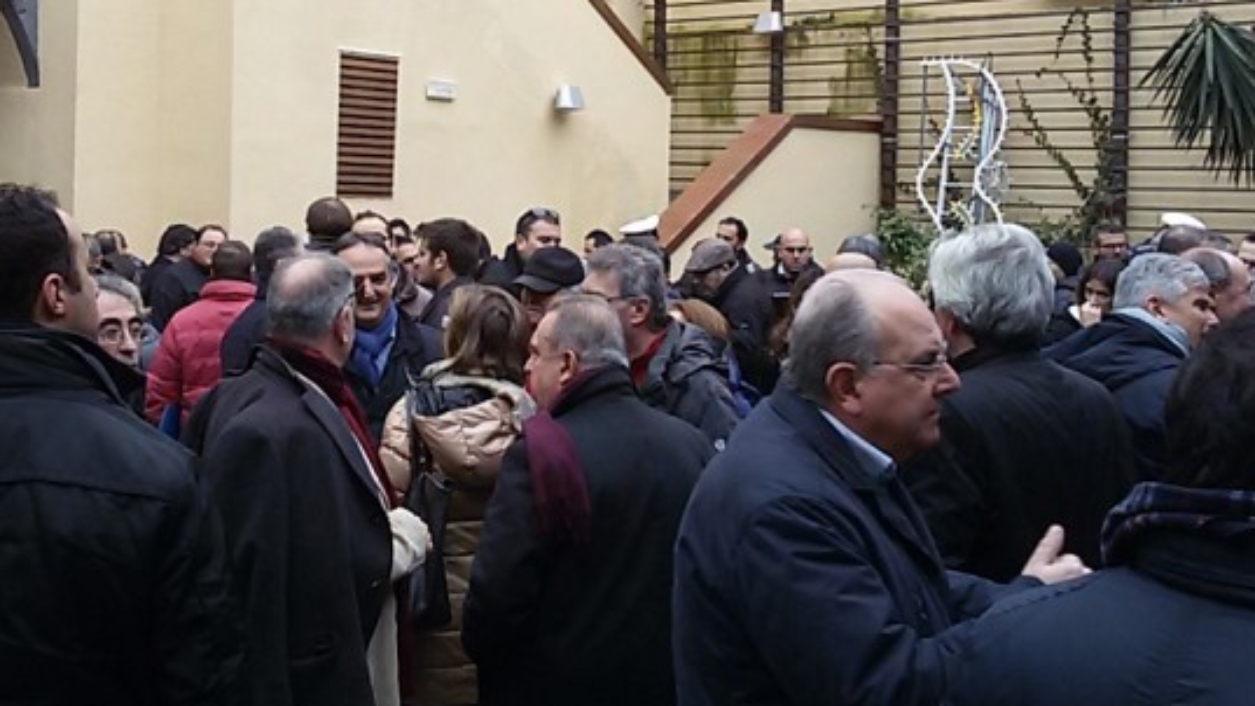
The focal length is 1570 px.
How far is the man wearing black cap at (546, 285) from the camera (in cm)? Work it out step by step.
Edges: (522, 305), (577, 255)
Actual span ≈ 24.1 cm
Span in the image = √((577 − 522)² + (305 − 255)²) = 74 px
Distance = focal length × actual span ÷ span in the image = 1570 × 24.1 ÷ 74 = 511.3 cm
